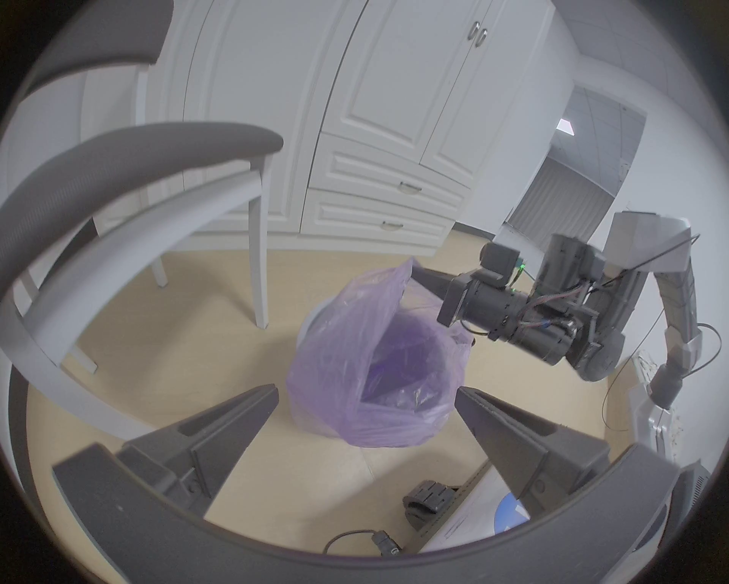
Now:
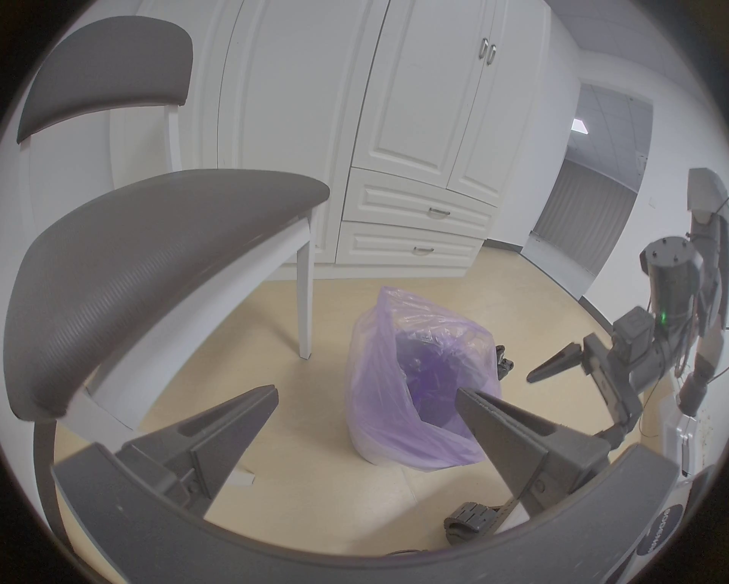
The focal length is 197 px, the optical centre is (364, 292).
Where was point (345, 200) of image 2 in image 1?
[312, 166]
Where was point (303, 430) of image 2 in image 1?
hidden
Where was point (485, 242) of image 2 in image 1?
[456, 225]
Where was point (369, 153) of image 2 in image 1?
[341, 119]
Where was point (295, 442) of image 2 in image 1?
hidden
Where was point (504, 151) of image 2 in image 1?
[482, 134]
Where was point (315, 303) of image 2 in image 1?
[276, 273]
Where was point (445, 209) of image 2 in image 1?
[417, 184]
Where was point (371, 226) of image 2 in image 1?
[339, 196]
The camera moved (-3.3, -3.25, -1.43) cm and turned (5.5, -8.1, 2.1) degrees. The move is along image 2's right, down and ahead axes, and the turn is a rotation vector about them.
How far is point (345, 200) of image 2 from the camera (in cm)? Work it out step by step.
Same point in image 1: (312, 166)
Lens distortion: too large to triangulate
Depth ≈ 61.9 cm
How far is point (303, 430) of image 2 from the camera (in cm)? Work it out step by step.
Same point in image 1: hidden, so can't triangulate
Depth ≈ 37.0 cm
